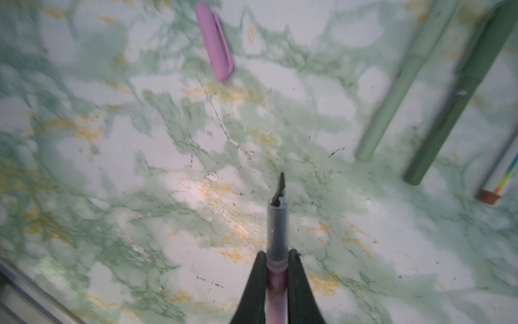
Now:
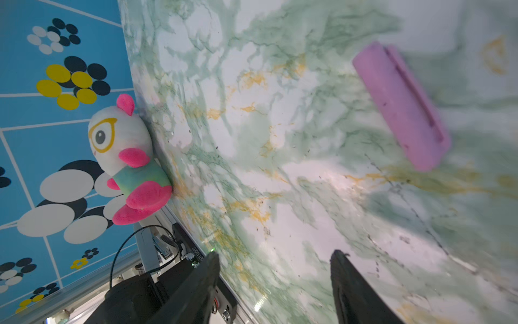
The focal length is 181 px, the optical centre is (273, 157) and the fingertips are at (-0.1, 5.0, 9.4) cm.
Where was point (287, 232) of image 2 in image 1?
[121, 146]
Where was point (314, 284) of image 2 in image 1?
[138, 195]
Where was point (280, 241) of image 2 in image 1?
[109, 158]
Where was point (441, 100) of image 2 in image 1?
[233, 49]
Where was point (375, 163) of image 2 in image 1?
[200, 81]
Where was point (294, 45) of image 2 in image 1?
out of view
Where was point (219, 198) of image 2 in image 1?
[26, 116]
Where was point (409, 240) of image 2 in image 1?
[211, 133]
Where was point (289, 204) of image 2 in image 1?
[129, 116]
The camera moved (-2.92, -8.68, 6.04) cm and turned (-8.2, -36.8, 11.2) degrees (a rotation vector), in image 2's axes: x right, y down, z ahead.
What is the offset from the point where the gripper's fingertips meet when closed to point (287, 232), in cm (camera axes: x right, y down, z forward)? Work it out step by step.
Match in image 1: (121, 146)
Lens distortion: small
Corrected for the turn = (121, 146) rotated by (8.2, 36.8, -11.2) degrees = (260, 138)
Shift in y = 138 - 232 = -94 px
Pixels from centre = 138 - 157 = -19 px
Depth = (focal length * move down - pixels from centre * move ahead) / shift = (181 * (-8.68) - (-19) * 6.04) / (-94) = (-1571.08 - (-114.76)) / (-94) = -1456.32 / (-94) = 15.5 cm
Right of the camera ≈ 1.2 cm
Down from the camera ≈ 6.1 cm
Offset = (right, down, depth) - fingertips = (1.2, 6.1, 15.5) - (-0.1, 5.0, 9.4) = (1.3, 1.1, 6.1) cm
Between the fingers? no
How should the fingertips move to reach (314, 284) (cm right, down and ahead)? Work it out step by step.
Match in image 1: (138, 195)
Lens distortion: small
Corrected for the turn = (138, 195) rotated by (8.2, 36.8, -11.2) degrees = (279, 173)
Shift in y = 173 - 284 = -111 px
Pixels from centre = 173 - 157 = 16 px
Depth = (focal length * move down - pixels from centre * move ahead) / shift = (181 * (-8.68) - 16 * 6.04) / (-111) = (-1571.08 - 96.64) / (-111) = -1667.72 / (-111) = 15.0 cm
Right of the camera ≈ 3.4 cm
Down from the camera ≈ 9.9 cm
Offset = (right, down, depth) - fingertips = (3.4, 9.9, 15.0) - (-0.1, 5.0, 9.4) = (3.5, 4.9, 5.6) cm
Between the fingers? no
